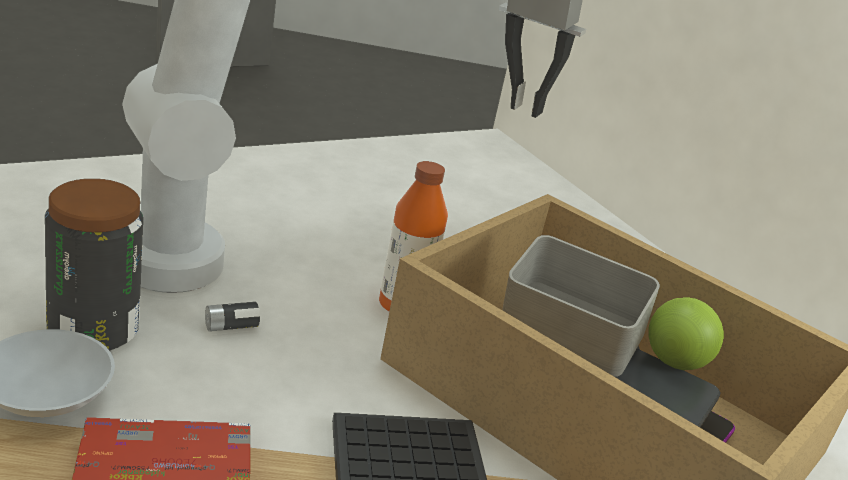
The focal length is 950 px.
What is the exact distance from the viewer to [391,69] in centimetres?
358.1

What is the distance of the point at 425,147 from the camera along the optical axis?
145.0 cm

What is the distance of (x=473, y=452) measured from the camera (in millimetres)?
846

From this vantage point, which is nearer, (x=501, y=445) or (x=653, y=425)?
(x=653, y=425)

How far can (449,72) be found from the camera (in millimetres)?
3670

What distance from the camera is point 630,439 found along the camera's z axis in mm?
792

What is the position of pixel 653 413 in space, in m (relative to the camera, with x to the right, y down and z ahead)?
(0.185, 0.140, 0.770)

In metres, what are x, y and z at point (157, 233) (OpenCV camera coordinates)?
(-0.276, -0.007, 0.987)

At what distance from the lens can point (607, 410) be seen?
0.799 metres

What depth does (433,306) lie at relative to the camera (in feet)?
2.939

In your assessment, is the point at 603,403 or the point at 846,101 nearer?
the point at 603,403

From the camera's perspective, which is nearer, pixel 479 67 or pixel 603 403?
pixel 603 403

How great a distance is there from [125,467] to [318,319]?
30.4 cm

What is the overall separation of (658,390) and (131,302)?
1.644 feet

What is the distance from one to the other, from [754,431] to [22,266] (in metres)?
0.773

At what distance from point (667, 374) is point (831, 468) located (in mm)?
195

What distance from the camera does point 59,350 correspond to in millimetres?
861
